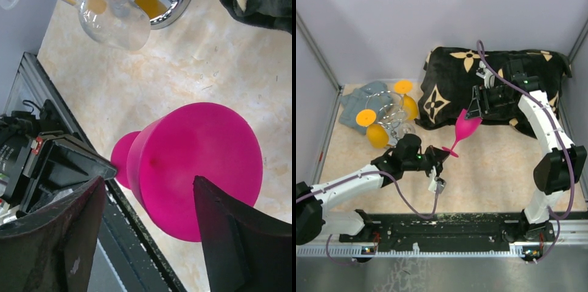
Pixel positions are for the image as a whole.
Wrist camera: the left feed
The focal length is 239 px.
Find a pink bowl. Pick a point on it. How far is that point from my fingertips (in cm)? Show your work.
Where the fingertips would meet: at (150, 180), depth ≈ 14.9 cm
Pink bowl: at (196, 173), depth ≈ 15.1 cm
Forward = object depth - fingertip depth = 15.1 - 14.9 = 0.2 cm
Right of the fingertips ≈ 2.9 cm
Down from the fingertips ≈ -0.4 cm
Distance = sqrt(forward^2 + right^2 + down^2) = sqrt(0.2^2 + 2.9^2 + (-0.4)^2) = 2.9 cm
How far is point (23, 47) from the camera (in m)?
0.741
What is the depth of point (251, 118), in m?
0.350
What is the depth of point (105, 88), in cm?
53.6
